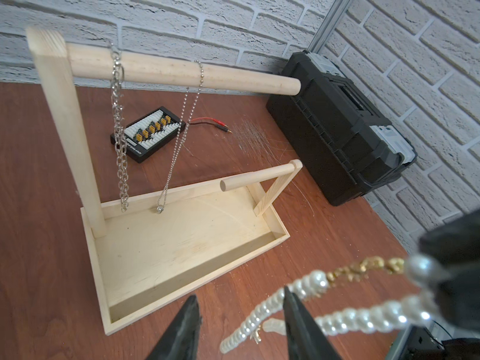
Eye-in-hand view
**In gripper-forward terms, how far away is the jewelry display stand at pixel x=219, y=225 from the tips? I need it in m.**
0.243

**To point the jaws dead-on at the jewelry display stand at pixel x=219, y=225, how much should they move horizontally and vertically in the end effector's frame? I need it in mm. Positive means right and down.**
[-46, 145]

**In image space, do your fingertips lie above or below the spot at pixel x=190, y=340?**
above

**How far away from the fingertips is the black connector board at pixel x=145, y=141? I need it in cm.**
37.6

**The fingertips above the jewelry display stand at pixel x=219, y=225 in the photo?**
no

